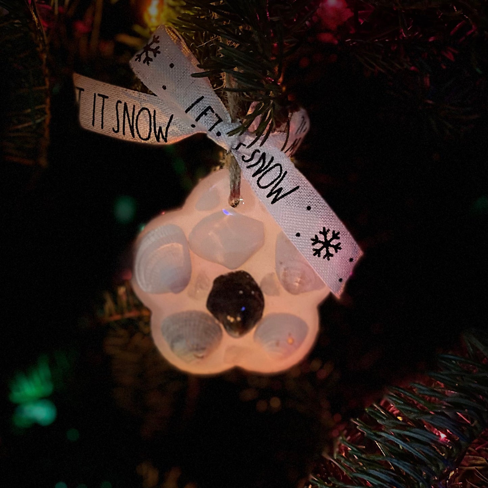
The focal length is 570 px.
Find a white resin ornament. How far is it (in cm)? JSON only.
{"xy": [226, 285], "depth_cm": 20.4}
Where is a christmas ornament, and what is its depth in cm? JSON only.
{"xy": [215, 242], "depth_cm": 19.6}
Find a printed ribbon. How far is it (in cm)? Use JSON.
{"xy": [212, 118], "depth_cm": 18.3}
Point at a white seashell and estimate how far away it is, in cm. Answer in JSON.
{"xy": [227, 238], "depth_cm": 19.5}
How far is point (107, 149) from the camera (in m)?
0.226
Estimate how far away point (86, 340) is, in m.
0.226
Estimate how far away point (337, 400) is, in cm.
24.2
